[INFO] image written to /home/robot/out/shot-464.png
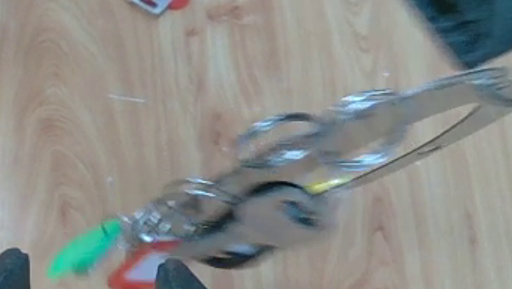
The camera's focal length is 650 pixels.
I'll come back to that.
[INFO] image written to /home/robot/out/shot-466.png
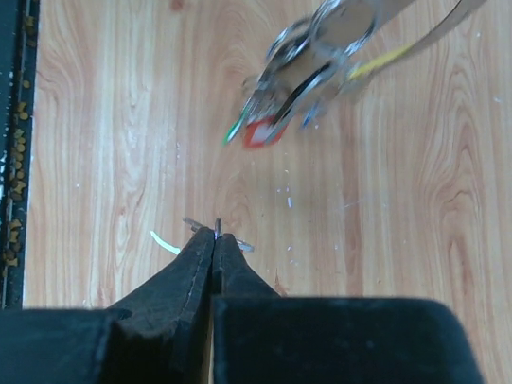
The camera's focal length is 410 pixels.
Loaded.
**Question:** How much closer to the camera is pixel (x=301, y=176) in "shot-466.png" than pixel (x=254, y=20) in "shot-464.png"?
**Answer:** 102 mm

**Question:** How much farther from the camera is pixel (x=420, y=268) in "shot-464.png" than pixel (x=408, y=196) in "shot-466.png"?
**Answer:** 78 mm

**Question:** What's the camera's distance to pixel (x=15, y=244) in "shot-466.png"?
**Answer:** 310 mm

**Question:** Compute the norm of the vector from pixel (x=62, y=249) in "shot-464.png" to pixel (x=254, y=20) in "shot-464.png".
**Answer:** 204 mm

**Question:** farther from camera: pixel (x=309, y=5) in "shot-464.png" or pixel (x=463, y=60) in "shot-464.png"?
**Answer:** pixel (x=309, y=5) in "shot-464.png"

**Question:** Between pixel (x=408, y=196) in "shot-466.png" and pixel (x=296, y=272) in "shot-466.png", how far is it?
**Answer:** 119 mm

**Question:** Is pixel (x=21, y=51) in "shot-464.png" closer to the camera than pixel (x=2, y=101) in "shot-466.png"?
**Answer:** nope

